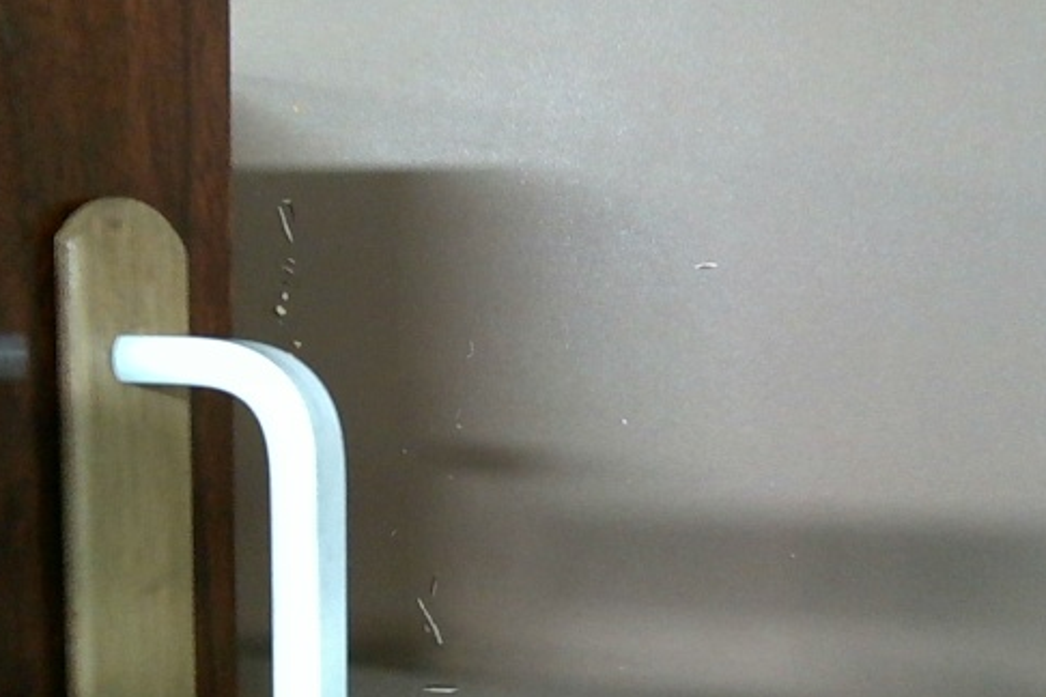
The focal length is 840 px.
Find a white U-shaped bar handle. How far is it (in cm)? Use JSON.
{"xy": [291, 403], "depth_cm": 12.7}
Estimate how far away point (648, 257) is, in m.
0.263
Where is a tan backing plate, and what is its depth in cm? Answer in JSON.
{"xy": [119, 257], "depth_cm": 13.8}
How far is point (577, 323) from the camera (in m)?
0.267
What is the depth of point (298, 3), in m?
0.268
